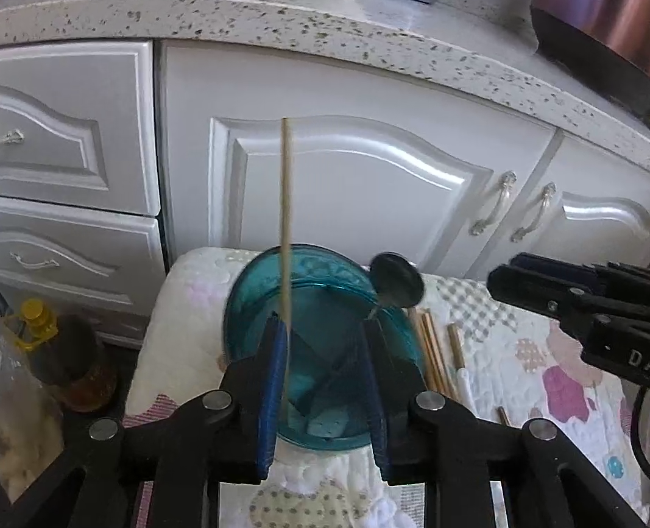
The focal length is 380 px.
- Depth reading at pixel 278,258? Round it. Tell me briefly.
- Looks like 22 centimetres.
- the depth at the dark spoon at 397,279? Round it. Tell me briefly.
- About 23 centimetres from the camera.
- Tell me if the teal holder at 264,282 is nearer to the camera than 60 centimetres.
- Yes
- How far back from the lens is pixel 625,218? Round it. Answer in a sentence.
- I'd say 46 centimetres.
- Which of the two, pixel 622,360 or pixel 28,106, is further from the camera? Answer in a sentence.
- Pixel 28,106 is further away.
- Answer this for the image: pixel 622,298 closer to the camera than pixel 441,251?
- Yes
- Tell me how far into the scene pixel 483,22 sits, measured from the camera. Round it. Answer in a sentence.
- It's about 54 centimetres away.
